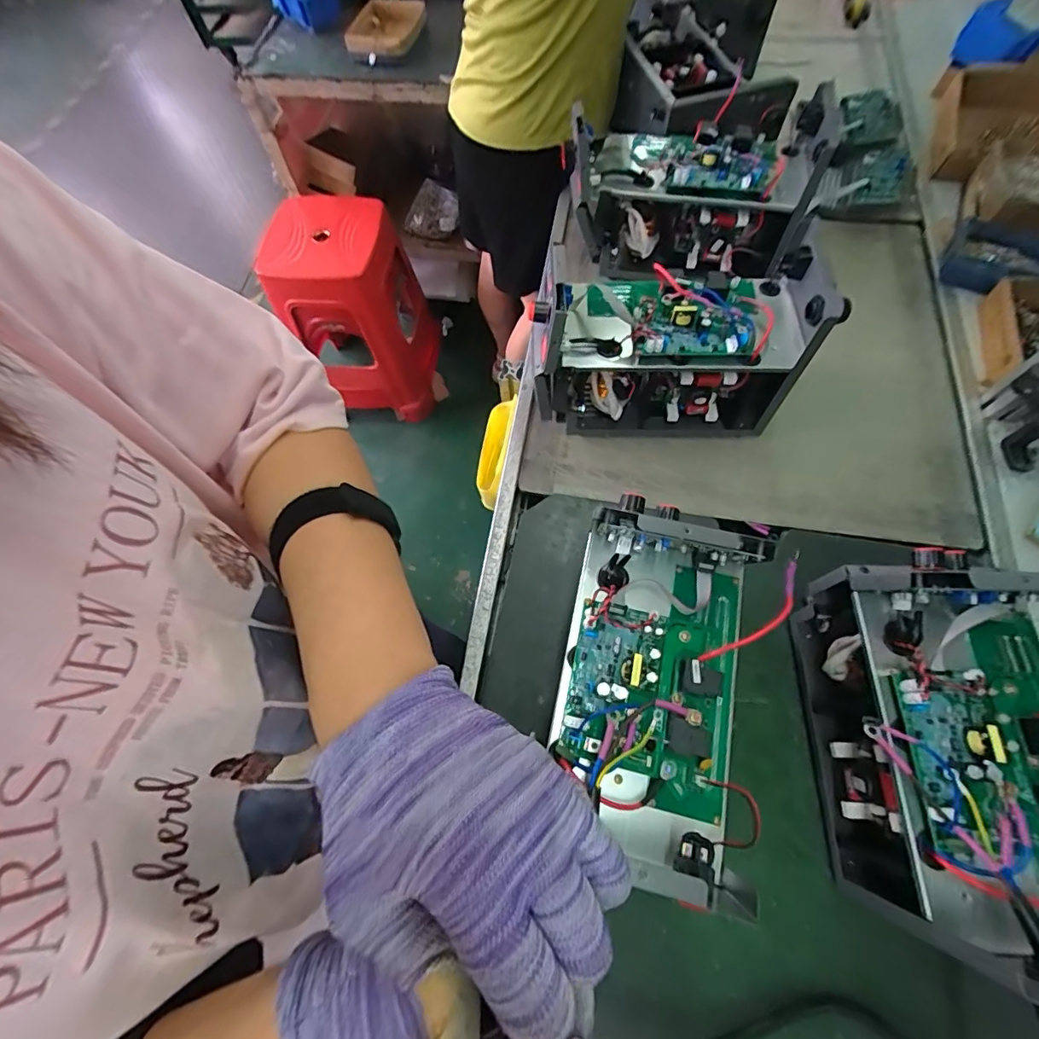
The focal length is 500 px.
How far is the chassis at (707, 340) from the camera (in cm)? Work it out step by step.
Opposite edges: (536, 312), (851, 312)
Real size ≈ 40.7 cm
Apparent size = 851 - 536 = 315 px
Depth = focal length * real size / apparent size = 500 * 40.7 / 315 = 64.6 cm
